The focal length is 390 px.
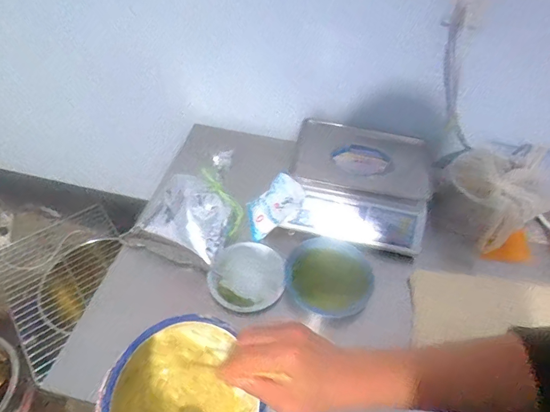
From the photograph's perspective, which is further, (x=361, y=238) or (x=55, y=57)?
(x=55, y=57)

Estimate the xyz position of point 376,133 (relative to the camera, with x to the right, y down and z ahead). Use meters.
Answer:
(0.268, -0.192, 1.035)

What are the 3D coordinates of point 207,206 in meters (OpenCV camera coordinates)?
(-0.151, 0.001, 0.872)

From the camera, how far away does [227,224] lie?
35.41 inches

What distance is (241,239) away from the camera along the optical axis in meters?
0.920

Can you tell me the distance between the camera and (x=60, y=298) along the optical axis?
1295mm

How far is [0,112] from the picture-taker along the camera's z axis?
1609 millimetres

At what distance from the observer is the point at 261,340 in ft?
1.317

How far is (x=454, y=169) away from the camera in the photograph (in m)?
1.022

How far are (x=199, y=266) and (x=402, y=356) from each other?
1.761 feet

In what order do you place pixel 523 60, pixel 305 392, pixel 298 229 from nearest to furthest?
pixel 305 392 → pixel 523 60 → pixel 298 229

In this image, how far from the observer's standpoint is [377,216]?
0.945 m

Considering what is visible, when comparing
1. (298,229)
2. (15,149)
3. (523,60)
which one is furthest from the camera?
(15,149)

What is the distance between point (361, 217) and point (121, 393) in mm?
665

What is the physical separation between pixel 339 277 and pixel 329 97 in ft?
1.610

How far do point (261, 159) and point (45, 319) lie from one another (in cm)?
86.8

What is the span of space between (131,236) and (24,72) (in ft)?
3.325

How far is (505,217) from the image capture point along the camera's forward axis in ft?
2.858

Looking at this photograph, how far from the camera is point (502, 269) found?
88.8cm

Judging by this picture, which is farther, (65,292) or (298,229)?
(65,292)

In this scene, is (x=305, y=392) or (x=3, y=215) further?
(x=3, y=215)

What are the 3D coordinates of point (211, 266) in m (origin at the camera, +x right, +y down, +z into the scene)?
(-0.136, 0.131, 0.843)

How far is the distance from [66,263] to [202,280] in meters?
0.730
